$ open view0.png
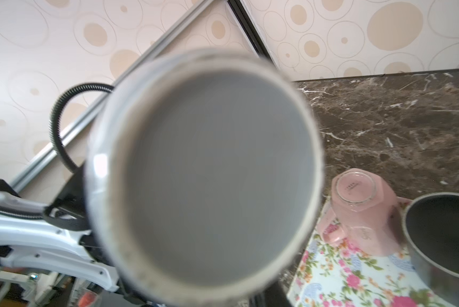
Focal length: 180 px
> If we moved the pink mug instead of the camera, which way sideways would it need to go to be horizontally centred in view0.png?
left
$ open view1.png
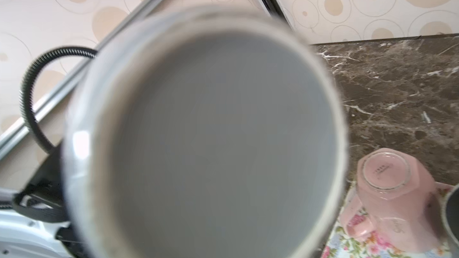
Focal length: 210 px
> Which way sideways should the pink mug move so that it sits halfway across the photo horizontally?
left
